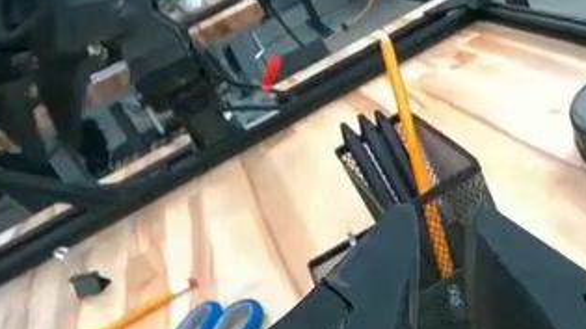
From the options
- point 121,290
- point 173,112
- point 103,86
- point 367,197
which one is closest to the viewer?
point 367,197

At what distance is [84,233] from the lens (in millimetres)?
754

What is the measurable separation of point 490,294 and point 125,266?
59.0cm

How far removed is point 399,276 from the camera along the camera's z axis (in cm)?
7.6

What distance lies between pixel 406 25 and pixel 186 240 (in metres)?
0.406

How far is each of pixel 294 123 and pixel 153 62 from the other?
0.176m

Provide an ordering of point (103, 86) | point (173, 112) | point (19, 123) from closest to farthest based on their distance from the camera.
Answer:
point (19, 123)
point (173, 112)
point (103, 86)

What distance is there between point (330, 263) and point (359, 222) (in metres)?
0.099

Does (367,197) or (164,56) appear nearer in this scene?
(367,197)

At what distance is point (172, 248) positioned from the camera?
0.621 metres

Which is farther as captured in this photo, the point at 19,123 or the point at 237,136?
the point at 237,136

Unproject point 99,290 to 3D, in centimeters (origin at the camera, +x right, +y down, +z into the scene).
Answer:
(-17.9, 11.9, 61.5)

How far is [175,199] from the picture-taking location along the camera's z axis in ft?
2.381

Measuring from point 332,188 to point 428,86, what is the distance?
0.600ft

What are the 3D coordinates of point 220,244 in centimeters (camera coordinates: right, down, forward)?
(-6.4, 7.3, 57.8)

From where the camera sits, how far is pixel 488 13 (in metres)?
0.733

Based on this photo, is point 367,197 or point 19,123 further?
point 19,123

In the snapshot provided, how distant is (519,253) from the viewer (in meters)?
0.081

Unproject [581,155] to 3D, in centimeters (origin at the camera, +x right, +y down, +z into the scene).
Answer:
(20.9, -0.6, 41.4)

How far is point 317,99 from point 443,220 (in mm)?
482

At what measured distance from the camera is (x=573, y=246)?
34.9cm

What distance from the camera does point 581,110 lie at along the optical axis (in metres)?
0.412

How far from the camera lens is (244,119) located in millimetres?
770
